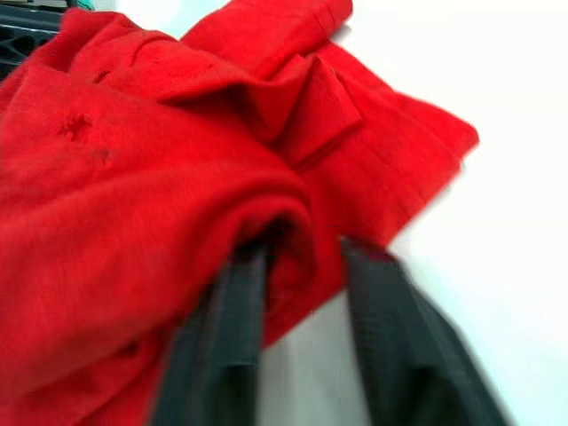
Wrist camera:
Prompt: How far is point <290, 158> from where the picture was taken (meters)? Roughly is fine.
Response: about 0.11 meters

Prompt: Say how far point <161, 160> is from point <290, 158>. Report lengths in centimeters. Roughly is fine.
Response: about 4 centimeters

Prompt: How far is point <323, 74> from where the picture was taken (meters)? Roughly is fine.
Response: about 0.11 meters

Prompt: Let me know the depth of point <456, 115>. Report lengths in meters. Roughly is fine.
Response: about 0.11 meters

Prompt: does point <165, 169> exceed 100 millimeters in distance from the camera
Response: no

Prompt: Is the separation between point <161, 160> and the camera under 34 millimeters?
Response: no

